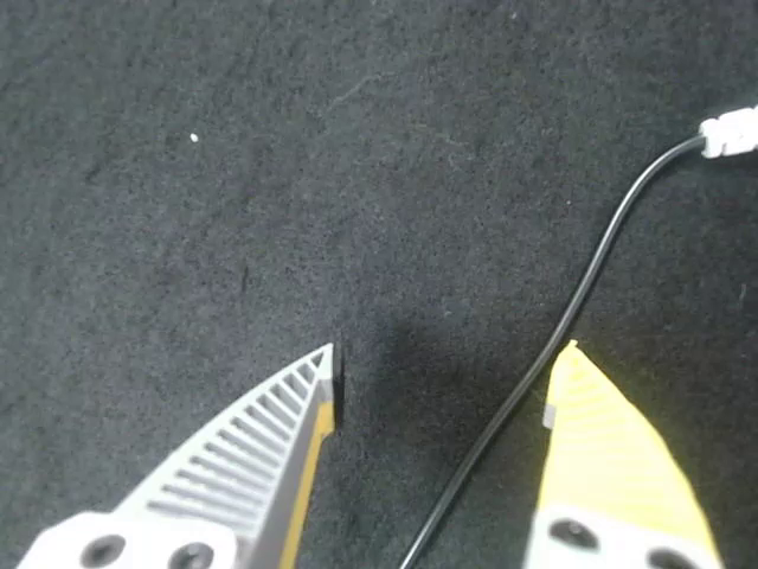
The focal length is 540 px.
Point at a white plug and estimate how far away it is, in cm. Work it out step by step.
Position in the image: (730, 135)
Edges: (727, 113), (733, 154)
Span in pixels = √((733 - 727)² + (154 - 113)²) = 41 px
Real span ≈ 1.0 cm
Distance from the camera = focal length · real span / span in pixels = 540 · 1.0 / 41 = 13.2 cm
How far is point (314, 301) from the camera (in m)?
0.14
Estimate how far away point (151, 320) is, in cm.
14.9
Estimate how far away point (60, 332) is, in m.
0.15
